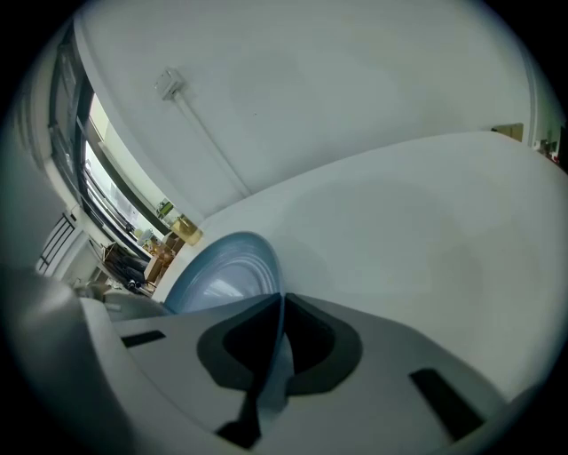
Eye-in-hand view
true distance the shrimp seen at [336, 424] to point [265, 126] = Not in this picture.
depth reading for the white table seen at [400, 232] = 13.0 cm.
